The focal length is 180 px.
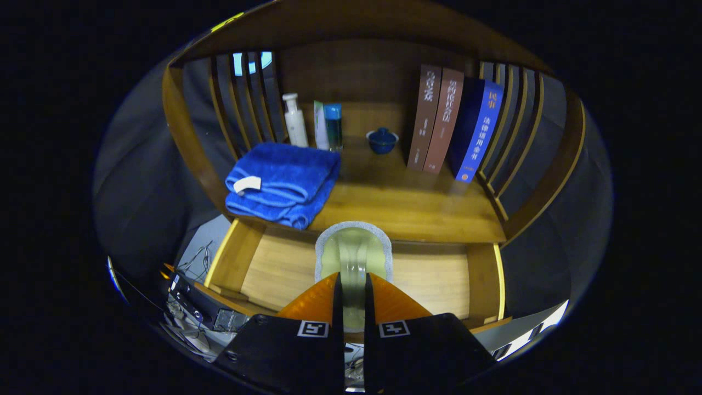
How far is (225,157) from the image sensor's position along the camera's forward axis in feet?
3.087

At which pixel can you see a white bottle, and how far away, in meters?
(295, 120), 0.341 meters

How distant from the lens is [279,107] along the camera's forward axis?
1.265 ft

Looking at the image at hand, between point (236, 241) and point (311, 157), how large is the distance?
23.1cm

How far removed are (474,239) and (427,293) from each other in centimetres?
14.6

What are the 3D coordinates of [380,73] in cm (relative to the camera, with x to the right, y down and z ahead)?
(6.0, -36.1, 31.3)

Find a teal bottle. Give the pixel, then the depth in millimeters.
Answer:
(333,126), 352 millimeters

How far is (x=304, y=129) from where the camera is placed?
37.1cm

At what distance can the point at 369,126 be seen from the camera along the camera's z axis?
44.2 centimetres

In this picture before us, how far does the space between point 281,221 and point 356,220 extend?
0.118 meters

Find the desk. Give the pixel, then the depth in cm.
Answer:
[406, 203], 29.9 cm

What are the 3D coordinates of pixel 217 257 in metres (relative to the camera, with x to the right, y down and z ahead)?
(-0.240, 0.106, 0.232)

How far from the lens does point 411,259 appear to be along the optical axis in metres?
0.333

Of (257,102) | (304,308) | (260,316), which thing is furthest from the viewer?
(257,102)

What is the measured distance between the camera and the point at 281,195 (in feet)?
0.832

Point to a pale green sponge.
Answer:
(354, 255)

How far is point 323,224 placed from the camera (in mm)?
270

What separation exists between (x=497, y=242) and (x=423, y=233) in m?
0.146

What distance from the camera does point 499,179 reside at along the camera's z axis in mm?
263

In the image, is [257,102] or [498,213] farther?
[257,102]

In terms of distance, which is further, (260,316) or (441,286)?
(441,286)

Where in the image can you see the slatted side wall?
(515,126)

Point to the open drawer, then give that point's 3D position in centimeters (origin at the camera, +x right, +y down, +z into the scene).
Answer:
[274, 269], at (-16.5, 15.1, 32.0)
